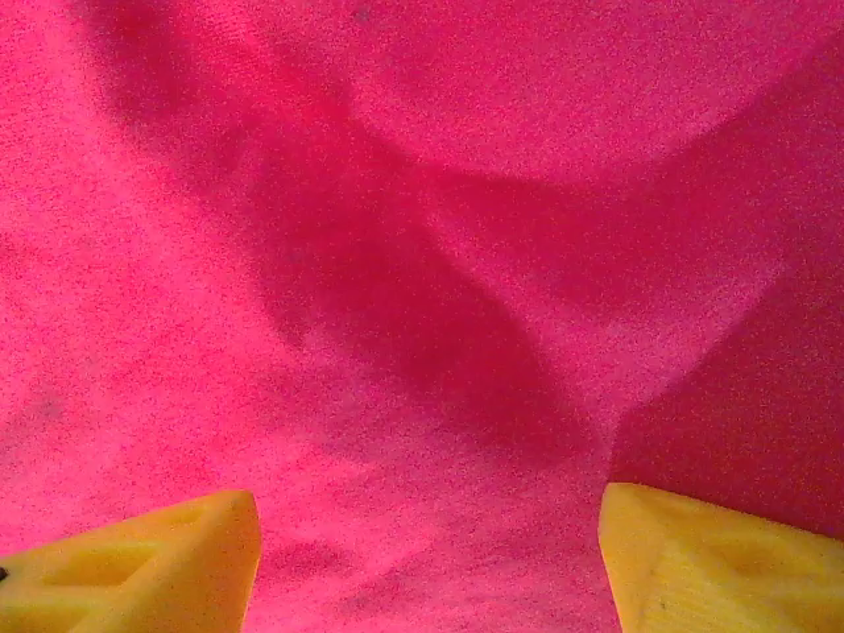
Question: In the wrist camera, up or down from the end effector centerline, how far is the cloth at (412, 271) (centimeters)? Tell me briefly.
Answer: Moving 4cm up aligns it.

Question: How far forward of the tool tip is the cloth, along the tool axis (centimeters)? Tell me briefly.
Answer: 1cm forward.

